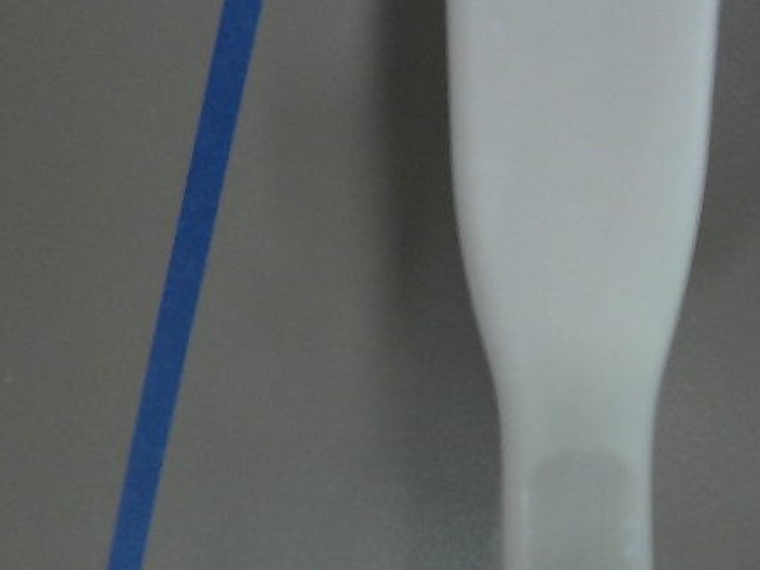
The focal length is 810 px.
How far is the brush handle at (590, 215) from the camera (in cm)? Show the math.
Physical span ~ 4.5 cm
Edge pixels: (458, 215), (696, 215)
Apparent span = 696 - 458 = 238 px
Distance = focal length * physical span / apparent span = 810 * 4.5 / 238 = 15.3 cm
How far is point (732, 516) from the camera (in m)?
0.228
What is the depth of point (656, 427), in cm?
22.5
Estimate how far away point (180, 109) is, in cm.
21.6
